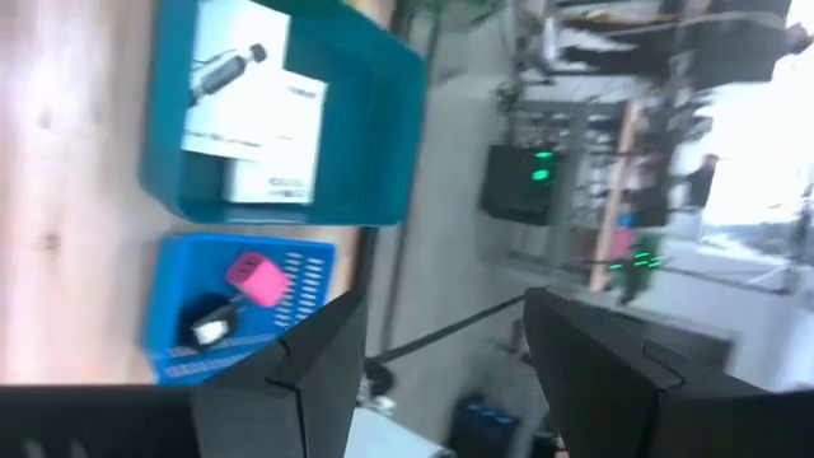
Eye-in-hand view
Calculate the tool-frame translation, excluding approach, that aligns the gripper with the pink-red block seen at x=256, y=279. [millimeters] left 142 millimeters, down 107 millimeters
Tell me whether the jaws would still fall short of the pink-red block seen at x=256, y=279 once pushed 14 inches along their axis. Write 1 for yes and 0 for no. 0
